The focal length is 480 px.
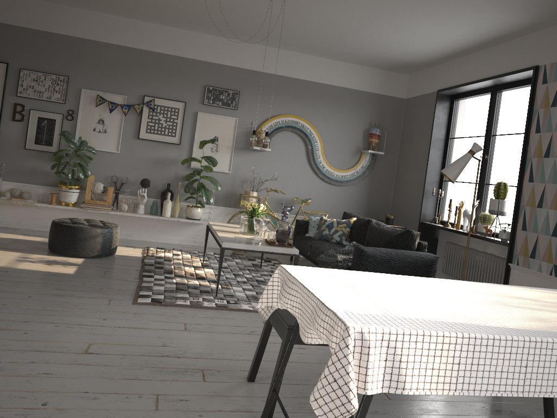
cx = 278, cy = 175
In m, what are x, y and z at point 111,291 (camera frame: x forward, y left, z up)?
(4.07, 1.41, -0.97)

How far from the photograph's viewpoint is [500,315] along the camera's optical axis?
5.62 ft

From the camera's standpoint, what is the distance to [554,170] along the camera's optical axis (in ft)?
14.9

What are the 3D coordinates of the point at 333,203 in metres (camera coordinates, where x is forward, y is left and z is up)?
(7.37, -0.85, -0.42)

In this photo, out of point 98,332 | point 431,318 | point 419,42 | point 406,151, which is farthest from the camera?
point 406,151

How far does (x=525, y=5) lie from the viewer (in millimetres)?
4381

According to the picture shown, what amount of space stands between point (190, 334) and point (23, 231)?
3.95 m

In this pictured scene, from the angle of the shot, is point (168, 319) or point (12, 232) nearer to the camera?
point (168, 319)

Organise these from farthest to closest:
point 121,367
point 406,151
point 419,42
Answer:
1. point 406,151
2. point 419,42
3. point 121,367

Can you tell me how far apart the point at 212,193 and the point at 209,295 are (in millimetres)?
2794

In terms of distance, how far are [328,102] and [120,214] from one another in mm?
3404

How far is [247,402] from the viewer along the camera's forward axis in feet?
8.05

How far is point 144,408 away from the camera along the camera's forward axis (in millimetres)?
2263

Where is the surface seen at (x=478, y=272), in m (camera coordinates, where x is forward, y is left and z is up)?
(5.64, -2.34, -1.13)

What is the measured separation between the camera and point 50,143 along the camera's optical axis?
20.9 feet

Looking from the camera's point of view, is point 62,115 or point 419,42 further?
point 62,115

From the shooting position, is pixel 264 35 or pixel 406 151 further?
pixel 406 151

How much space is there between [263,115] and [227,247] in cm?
319

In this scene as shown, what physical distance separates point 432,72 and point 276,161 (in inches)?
102

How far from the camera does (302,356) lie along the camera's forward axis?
3192mm

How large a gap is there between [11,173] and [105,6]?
249 centimetres

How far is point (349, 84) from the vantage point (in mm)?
7352

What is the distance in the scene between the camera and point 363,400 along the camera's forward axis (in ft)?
4.58
